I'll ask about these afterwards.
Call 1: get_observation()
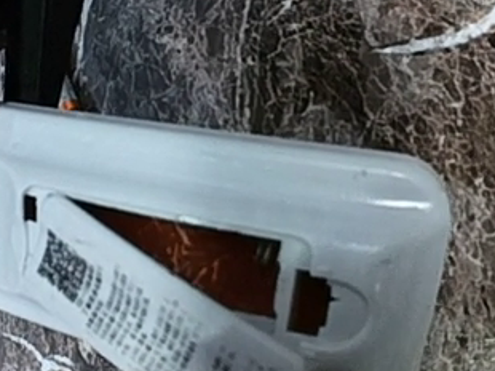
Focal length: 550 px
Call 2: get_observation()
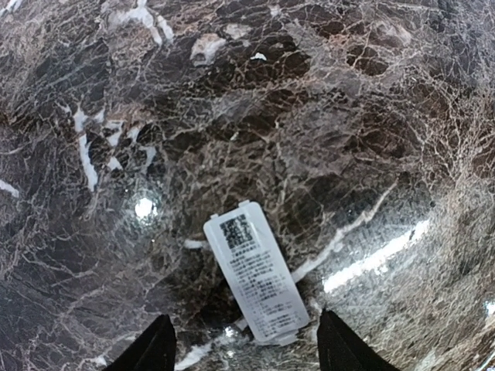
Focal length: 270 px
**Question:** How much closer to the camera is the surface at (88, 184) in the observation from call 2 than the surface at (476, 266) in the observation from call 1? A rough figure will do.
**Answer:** 5 cm

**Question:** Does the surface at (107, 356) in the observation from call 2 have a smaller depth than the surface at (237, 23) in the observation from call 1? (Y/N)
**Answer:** Y

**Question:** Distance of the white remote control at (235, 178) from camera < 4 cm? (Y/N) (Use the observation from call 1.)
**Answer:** N

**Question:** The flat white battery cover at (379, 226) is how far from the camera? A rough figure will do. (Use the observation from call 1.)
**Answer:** 9 cm

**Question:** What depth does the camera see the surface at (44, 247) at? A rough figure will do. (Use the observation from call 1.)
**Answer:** 10 cm

